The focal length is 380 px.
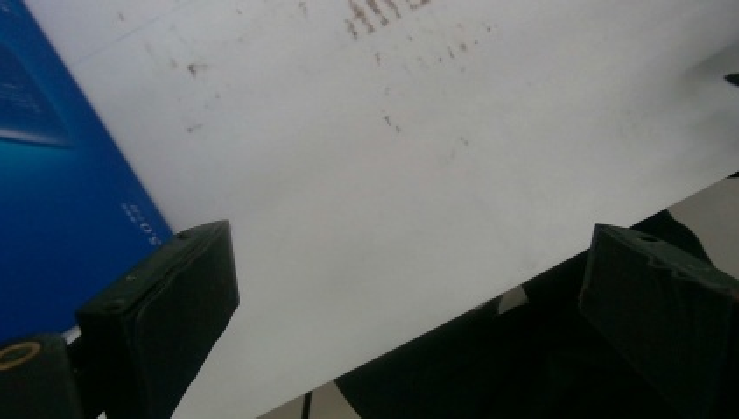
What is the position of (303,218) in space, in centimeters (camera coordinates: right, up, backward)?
(-5.0, -0.7, -28.8)

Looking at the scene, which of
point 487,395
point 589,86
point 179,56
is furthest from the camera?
point 487,395

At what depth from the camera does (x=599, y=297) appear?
90 millimetres

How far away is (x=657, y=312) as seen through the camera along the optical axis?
0.237 feet

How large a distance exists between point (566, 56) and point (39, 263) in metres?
0.35

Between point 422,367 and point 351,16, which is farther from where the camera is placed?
point 422,367

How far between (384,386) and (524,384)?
14.8 cm

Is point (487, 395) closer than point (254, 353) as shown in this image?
No

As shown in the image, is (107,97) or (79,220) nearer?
(79,220)

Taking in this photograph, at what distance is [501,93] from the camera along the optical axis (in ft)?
0.93

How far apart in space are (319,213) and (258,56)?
0.397ft

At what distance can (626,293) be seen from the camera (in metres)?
0.08

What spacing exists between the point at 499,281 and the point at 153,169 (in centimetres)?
27.9

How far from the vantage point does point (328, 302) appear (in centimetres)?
29.8

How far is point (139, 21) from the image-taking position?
26.4 centimetres

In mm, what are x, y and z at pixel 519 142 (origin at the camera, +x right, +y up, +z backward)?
(115, 51, -290)

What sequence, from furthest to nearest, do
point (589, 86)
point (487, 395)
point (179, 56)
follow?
point (487, 395), point (589, 86), point (179, 56)

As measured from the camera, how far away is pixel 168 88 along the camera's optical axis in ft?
0.89

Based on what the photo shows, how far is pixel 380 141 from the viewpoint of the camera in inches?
11.19

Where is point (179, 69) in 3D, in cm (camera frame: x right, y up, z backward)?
(-13.6, 10.0, -26.9)

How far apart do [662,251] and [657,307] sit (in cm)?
1.2

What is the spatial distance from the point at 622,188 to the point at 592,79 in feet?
0.29

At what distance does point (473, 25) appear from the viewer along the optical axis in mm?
277
